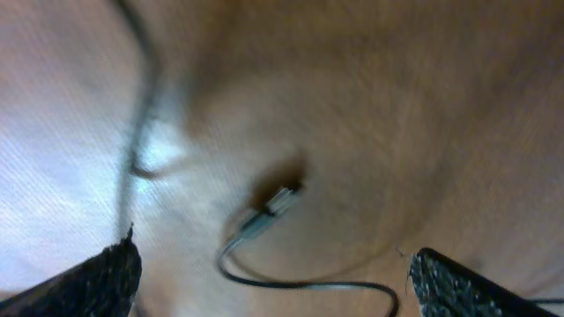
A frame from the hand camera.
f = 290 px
Question: Between the surface at column 389, row 99 and the surface at column 345, row 170, which is at greater depth? Return JSON.
Answer: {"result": "surface at column 345, row 170"}

Question: The surface at column 305, row 198 — depth, in millimeters? Return JSON.
Answer: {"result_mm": 127}

Question: How far does the camera sit from the surface at column 49, row 40, in millimeters? Return JSON.
Answer: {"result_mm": 82}

Question: Need depth of the surface at column 378, row 302 from the camera. Measure in millimeters. Return JSON.
Answer: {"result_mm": 201}

Question: What is the depth value of the surface at column 524, row 63, in millimeters? Return JSON.
Answer: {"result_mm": 86}

Question: Estimate, in the real 3D scene, the distance from the surface at column 345, row 170 to the surface at column 378, row 302. Measure in millimeters. Return JSON.
Answer: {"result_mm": 136}

Question: Camera-to-surface at column 213, row 116 range, in millimeters? Return JSON.
Answer: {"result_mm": 99}

